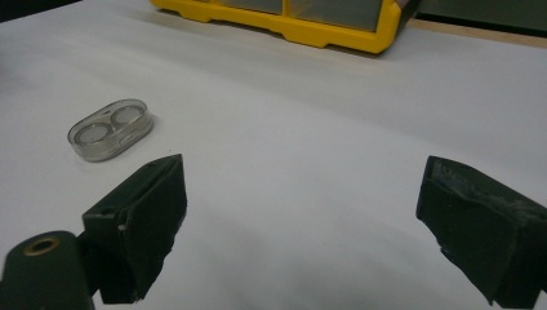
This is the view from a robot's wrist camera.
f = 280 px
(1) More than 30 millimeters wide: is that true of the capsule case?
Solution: Yes.
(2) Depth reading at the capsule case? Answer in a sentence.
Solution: The range from the camera to the capsule case is 216 millimeters.
